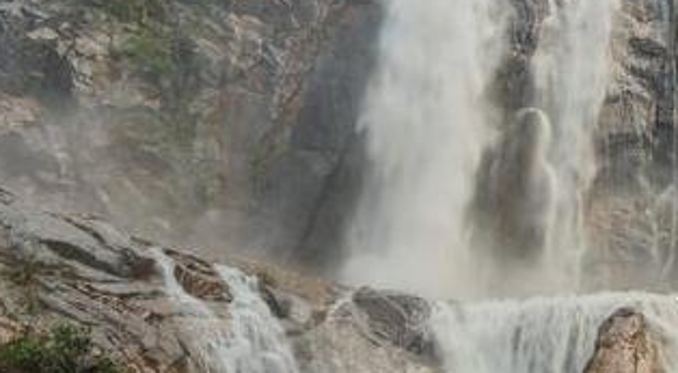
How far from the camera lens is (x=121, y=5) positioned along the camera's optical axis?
41369 millimetres

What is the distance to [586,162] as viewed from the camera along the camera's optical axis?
37679mm

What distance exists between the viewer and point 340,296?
2879cm

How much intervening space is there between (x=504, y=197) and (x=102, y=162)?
1494cm

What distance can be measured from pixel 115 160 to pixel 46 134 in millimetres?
2790

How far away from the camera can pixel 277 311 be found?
2638 centimetres

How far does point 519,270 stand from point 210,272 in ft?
48.1

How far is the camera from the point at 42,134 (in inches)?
1400

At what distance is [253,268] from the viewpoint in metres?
29.1

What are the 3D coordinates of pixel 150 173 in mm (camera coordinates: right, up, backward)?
(-7035, 495, -37960)

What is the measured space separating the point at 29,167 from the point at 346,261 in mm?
11983

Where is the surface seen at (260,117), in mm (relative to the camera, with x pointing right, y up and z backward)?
(-3259, 2879, -41895)

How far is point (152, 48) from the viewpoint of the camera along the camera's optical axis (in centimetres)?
4089

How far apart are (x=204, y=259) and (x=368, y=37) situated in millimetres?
18428

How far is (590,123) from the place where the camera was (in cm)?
3821

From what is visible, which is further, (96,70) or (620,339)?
(96,70)

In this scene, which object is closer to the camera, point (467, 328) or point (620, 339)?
point (620, 339)

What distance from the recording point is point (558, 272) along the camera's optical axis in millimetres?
36266

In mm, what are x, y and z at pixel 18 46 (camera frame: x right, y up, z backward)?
(-11565, 5086, -36840)

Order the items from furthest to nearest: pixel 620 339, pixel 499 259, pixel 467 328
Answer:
pixel 499 259
pixel 467 328
pixel 620 339

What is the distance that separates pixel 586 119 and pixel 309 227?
11543 mm

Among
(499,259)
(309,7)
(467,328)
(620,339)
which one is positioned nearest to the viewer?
(620,339)

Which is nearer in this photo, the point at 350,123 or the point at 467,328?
the point at 467,328
